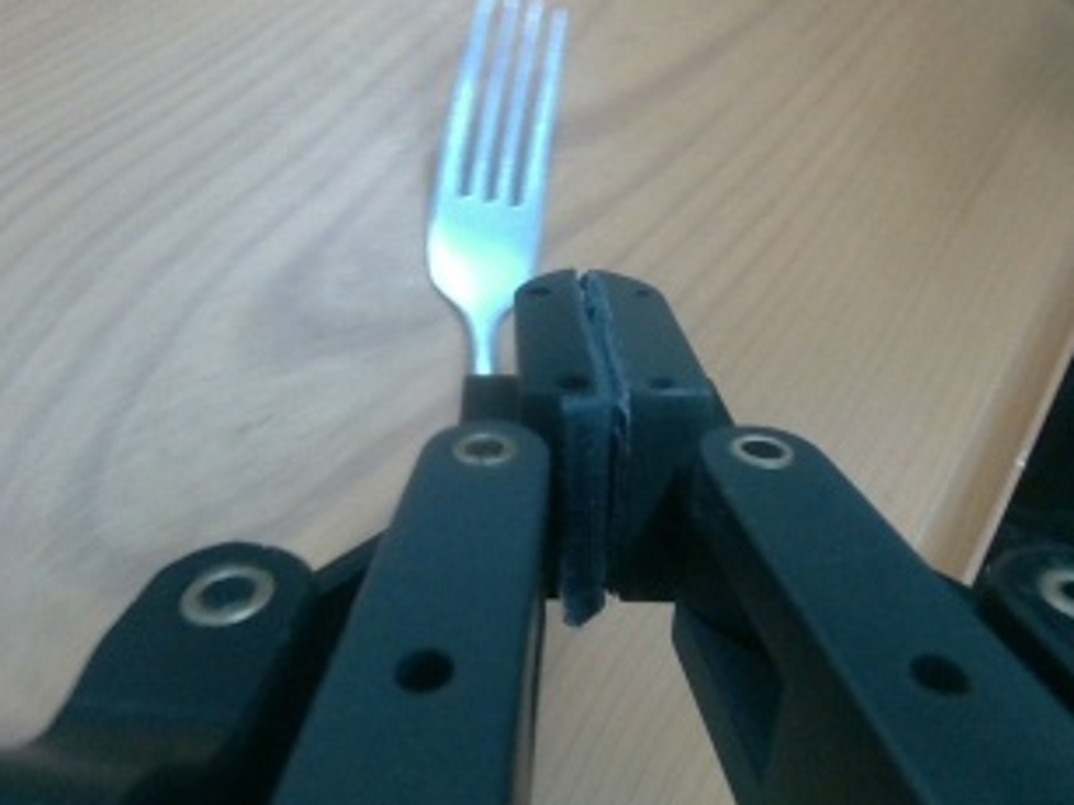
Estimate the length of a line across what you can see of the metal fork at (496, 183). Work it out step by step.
True size: about 2.4 cm
Opposite edges: (437, 174), (544, 191)
Size in the image = sqrt((544 - 437)^2 + (191 - 174)^2) = 108 px
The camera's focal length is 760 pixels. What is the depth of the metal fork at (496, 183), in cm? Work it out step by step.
Distance = focal length * true size / size in the image = 760 * 2.4 / 108 = 16.9 cm
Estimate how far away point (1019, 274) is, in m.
0.216
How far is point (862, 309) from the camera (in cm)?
19.3
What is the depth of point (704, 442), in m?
0.077
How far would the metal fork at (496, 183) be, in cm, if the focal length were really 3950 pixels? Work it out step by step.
Distance = focal length * true size / size in the image = 3950 * 2.4 / 108 = 87.8 cm
